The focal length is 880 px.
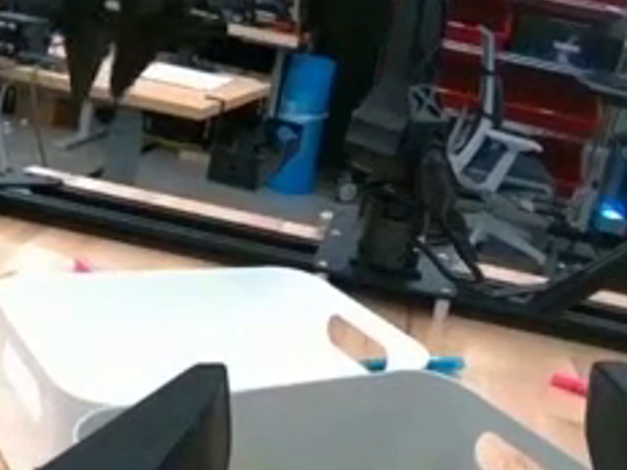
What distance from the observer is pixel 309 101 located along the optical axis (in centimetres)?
428.8

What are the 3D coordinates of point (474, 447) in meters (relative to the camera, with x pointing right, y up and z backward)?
(0.077, -0.101, -0.412)

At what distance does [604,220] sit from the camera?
427.2 cm

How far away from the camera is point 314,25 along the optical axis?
184.09 inches

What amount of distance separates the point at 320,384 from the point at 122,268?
1.213ft

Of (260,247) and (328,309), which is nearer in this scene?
(328,309)

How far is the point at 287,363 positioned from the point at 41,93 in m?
1.672

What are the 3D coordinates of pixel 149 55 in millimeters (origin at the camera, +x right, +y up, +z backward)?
(-110, 122, -600)

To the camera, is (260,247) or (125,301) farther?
(260,247)

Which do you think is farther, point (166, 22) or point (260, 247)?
point (260, 247)

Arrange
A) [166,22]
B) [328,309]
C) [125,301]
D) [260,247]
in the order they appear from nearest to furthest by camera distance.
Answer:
[125,301], [328,309], [166,22], [260,247]

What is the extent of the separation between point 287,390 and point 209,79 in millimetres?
2084

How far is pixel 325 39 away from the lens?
4.681m

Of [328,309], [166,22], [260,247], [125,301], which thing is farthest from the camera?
[260,247]

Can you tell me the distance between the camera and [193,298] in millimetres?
496

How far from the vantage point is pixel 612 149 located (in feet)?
13.775

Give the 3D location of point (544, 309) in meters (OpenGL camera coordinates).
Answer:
(0.203, -0.066, -0.763)

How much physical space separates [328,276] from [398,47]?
20.5cm

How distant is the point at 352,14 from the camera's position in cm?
463.5

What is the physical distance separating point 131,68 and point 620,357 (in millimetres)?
469

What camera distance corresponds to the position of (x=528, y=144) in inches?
154.28

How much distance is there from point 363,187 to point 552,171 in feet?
12.752

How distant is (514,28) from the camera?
447.9 cm
